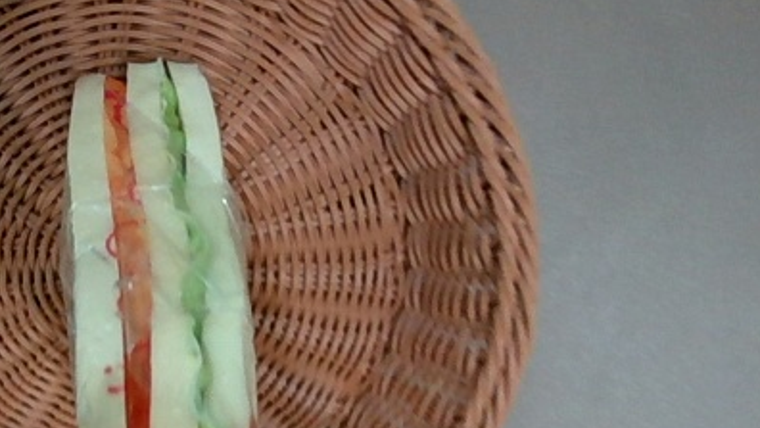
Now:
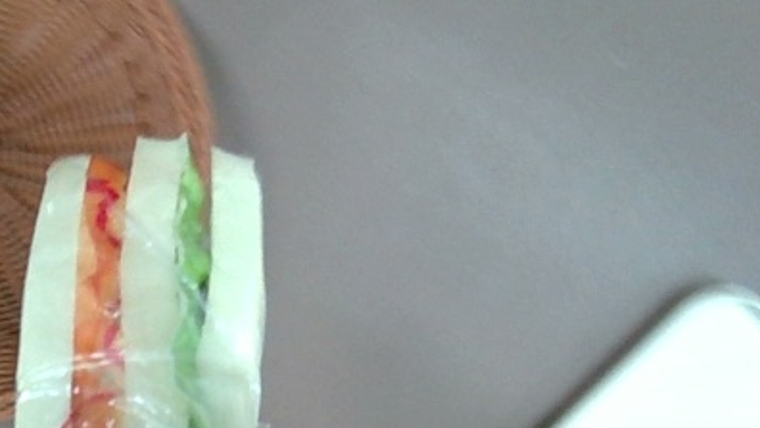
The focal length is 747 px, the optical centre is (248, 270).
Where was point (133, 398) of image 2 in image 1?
moved
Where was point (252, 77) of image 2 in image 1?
[545, 277]
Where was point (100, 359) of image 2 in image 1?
moved
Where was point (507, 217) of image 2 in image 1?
out of view
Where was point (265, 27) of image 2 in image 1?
[587, 221]
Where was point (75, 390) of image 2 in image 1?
moved
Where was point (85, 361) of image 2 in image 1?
moved
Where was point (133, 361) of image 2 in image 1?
moved
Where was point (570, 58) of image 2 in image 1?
out of view
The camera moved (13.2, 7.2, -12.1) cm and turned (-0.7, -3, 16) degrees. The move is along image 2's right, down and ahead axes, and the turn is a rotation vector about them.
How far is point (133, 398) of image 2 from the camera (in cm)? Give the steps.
Match in image 1: it moved, so can't triangulate
Depth: about 14.2 cm
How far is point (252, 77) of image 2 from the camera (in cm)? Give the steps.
Match in image 1: (545, 277)
Lens distortion: small
Without the rotation = (545, 277) rotated by (0.7, 3, -16) degrees = (580, 179)
Shift in x = 580 - 252 = 328 px
Pixels from centre = 580 - 248 = 332 px
Depth = (focal length * move right - pixels from centre * move ahead) / shift = (747 * 13.2 - 332 * (-12.1)) / 328 = (9860.4 - (-4017.2)) / 328 = 13877.6 / 328 = 42.3 cm
